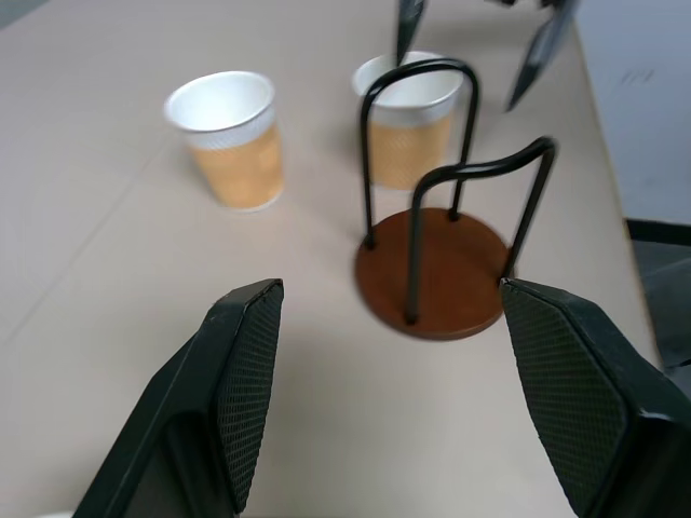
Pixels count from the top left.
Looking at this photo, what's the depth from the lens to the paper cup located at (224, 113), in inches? 13
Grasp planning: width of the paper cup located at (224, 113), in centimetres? 6
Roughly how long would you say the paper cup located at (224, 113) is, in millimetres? 103
